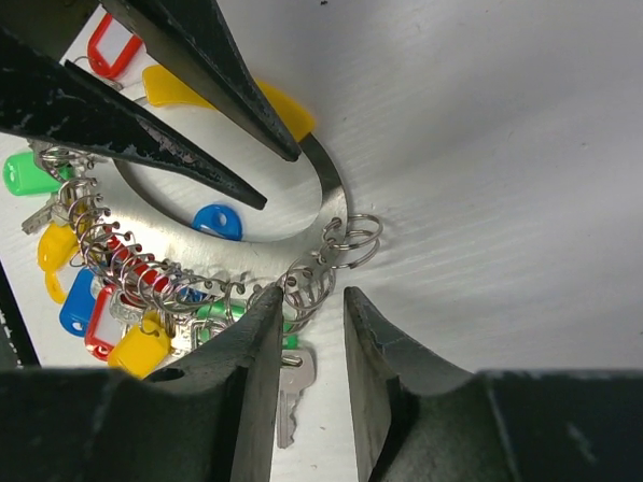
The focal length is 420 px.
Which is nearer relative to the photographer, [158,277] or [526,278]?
[526,278]

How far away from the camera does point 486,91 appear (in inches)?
5.47

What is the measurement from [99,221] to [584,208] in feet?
0.665

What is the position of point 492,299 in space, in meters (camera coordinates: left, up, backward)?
(-0.061, -0.021, -0.148)

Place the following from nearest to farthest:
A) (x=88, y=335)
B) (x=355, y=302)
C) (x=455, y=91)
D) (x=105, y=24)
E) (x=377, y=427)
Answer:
(x=377, y=427) → (x=355, y=302) → (x=455, y=91) → (x=105, y=24) → (x=88, y=335)

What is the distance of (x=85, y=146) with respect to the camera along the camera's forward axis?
94 mm

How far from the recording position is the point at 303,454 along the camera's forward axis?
0.188 meters

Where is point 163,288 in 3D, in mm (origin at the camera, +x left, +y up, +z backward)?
(74, -22, -194)

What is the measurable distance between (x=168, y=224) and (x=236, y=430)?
14.8 centimetres

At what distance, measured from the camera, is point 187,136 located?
18.4cm

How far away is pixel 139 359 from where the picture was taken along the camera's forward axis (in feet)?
0.676

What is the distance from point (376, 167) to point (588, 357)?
0.098 metres

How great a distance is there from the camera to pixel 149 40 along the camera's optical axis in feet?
0.375

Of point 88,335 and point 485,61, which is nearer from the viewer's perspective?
point 485,61

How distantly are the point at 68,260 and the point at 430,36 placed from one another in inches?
8.04

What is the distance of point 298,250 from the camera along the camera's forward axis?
0.172m

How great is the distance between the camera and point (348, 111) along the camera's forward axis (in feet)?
0.513

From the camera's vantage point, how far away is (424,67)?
5.69 inches

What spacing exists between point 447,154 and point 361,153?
0.102 ft

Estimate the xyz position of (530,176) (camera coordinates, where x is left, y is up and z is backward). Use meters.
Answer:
(-0.069, 0.021, -0.138)

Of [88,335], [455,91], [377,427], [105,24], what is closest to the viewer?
[377,427]

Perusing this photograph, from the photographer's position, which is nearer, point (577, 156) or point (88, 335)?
point (577, 156)

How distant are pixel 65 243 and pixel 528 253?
21.7 cm
